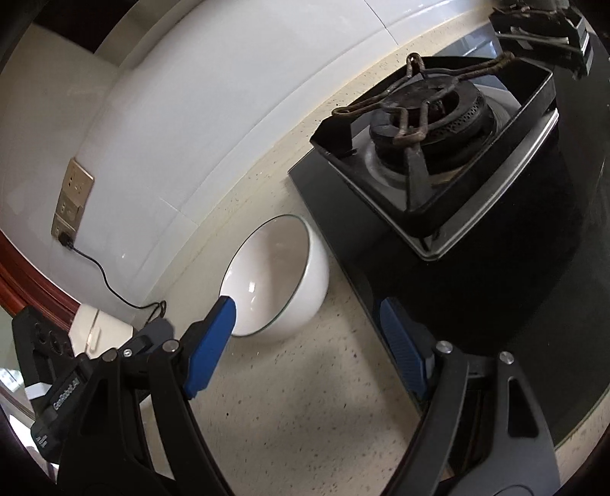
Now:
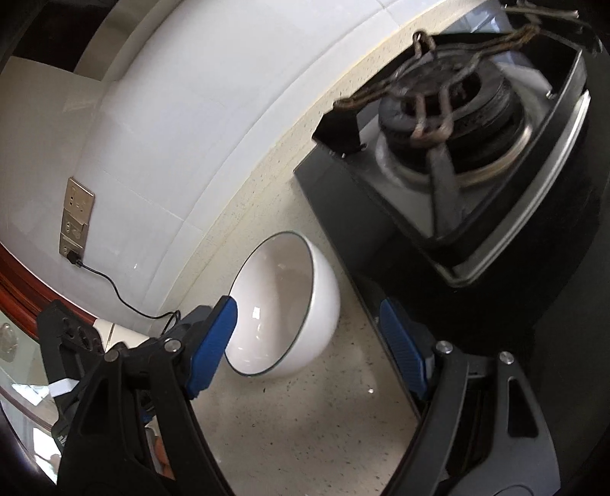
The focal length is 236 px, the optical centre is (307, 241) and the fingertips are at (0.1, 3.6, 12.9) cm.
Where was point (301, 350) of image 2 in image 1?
[289, 317]
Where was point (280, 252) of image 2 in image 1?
[277, 233]
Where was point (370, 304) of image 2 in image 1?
[357, 286]
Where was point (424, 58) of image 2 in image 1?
[414, 78]
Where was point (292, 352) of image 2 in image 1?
[280, 318]
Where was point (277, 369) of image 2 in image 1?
[264, 333]
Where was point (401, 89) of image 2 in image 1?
[391, 104]
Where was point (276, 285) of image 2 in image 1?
[270, 264]
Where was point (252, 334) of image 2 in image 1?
[247, 306]
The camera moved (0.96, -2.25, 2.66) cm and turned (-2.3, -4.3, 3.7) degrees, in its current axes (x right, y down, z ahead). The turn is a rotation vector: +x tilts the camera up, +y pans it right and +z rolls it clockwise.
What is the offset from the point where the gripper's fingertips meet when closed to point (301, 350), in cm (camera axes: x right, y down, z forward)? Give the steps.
Same point in image 1: (289, 317)
Lens distortion: too large to triangulate
Depth by eye: about 12.7 cm
Right of the camera: about -0.3 cm
Down from the camera: about 6.4 cm
Offset = (right, down, depth) - fingertips = (-0.3, 6.4, 12.7) - (0.1, 3.6, 12.9) = (-0.4, 2.8, -0.2) cm
Is that point where the fingertips would close? no
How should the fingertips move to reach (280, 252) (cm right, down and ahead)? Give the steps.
Same point in image 1: (277, 233)
Lens distortion: small
Corrected for the turn = (277, 233) rotated by (2.3, 4.3, -3.7) degrees = (294, 225)
Shift in y = 225 - 252 = -27 px
Pixels from centre = 225 - 241 = -16 px
Depth = (focal length * move down - pixels from centre * move ahead) / shift = (236 * (-2.25) - (-16) * 2.66) / (-27) = (-531 - (-42.56)) / (-27) = -488.44 / (-27) = 18.1 cm
Right of the camera = (x - centre x) * depth / focal length = (280 - 307) * 18.1 / 236 = -2.1 cm
Down from the camera = (y - centre y) * depth / focal length = (252 - 241) * 18.1 / 236 = 0.8 cm
Offset = (right, down, depth) - fingertips = (-2.1, 0.8, 18.1) - (0.1, 3.6, 12.9) = (-2.2, -2.8, 5.2) cm
Is that point where the fingertips would close? no
